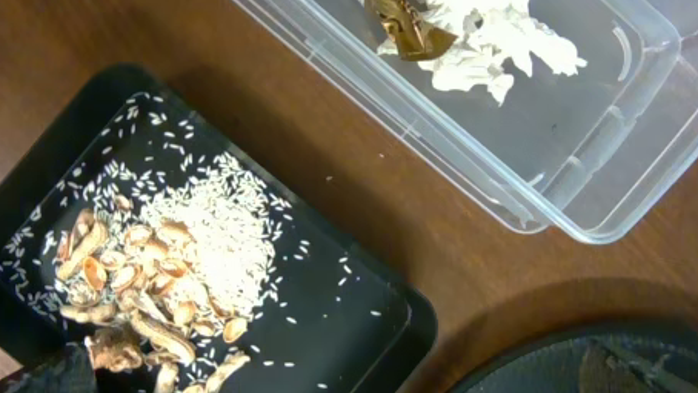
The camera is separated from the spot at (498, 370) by 34.9 cm.
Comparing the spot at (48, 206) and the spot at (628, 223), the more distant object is the spot at (48, 206).
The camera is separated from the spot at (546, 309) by 35.7 cm.
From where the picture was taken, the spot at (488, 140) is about 35.2 cm away.
